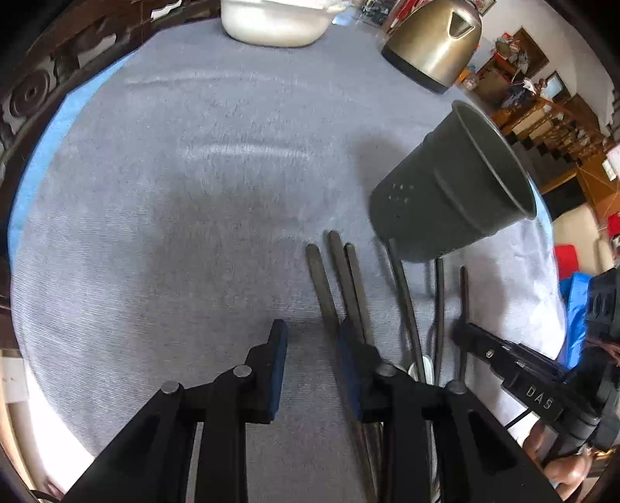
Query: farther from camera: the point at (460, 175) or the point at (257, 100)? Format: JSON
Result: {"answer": "point at (257, 100)"}
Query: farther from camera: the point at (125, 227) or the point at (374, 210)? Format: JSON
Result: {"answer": "point at (374, 210)"}
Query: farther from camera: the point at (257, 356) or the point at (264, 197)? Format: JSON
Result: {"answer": "point at (264, 197)"}
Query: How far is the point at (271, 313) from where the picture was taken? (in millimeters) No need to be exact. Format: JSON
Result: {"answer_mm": 151}
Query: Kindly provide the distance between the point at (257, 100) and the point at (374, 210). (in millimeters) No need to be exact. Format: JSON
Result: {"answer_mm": 167}
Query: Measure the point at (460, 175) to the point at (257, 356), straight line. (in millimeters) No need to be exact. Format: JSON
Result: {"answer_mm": 135}
